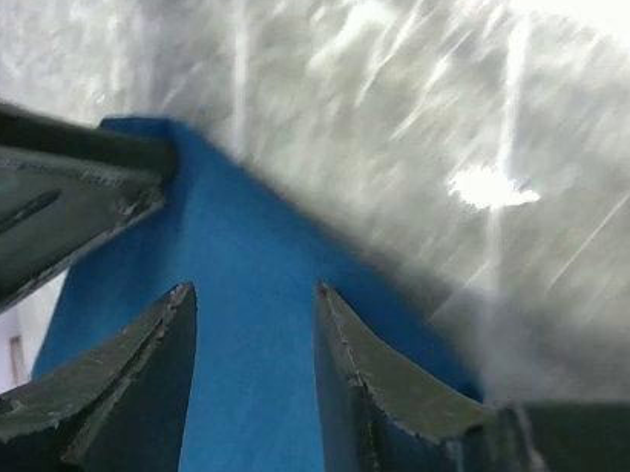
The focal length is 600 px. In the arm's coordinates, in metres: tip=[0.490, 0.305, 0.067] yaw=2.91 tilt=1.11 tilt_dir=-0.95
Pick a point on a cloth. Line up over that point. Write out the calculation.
Cloth: at (232, 227)
Going straight down, the gripper lands at: (359, 274)
Gap right in the image ≈ -0.056 m
Gap up in the image ≈ 0.002 m
Image right, in the arm's axes = (cos(yaw), sin(yaw)) = (cos(2.91), sin(2.91)) = (-0.973, 0.230)
Image up, in the arm's axes = (-sin(yaw), cos(yaw)) = (-0.230, -0.973)
Move = gap right * image right + gap up * image up = -0.056 * (-0.973, 0.230) + 0.002 * (-0.230, -0.973) = (0.054, -0.015) m
Goal = tip + move = (0.490, 0.305) + (0.054, -0.015) = (0.544, 0.290) m
Distance to move = sqrt(0.054^2 + (-0.015)^2) = 0.056 m
Lined up already (within 0.02 m)? 0.056 >= 0.02, so no
